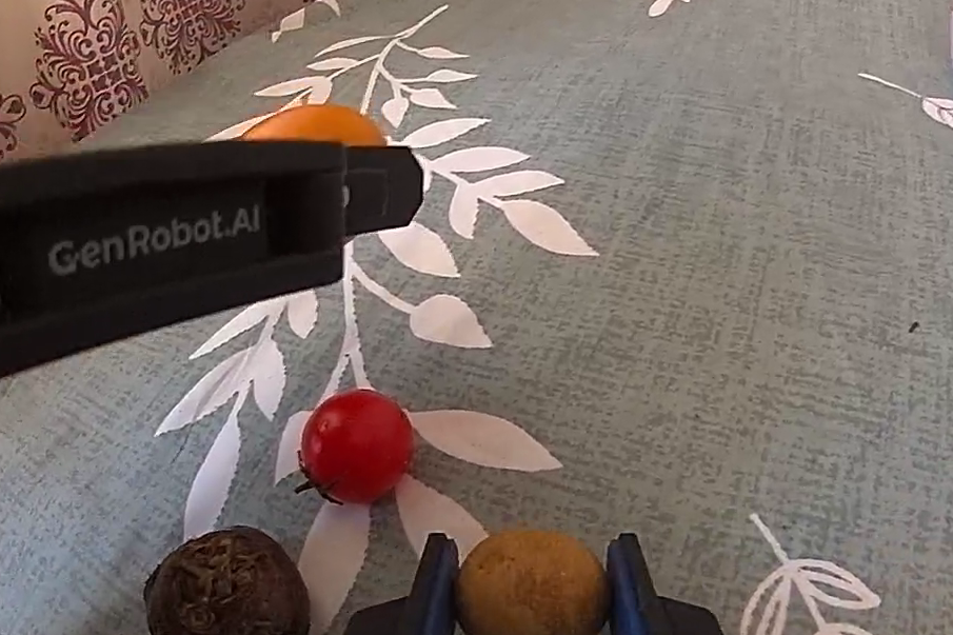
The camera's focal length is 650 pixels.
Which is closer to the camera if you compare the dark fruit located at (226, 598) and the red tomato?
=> the dark fruit
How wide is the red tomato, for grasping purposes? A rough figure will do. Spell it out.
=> three centimetres
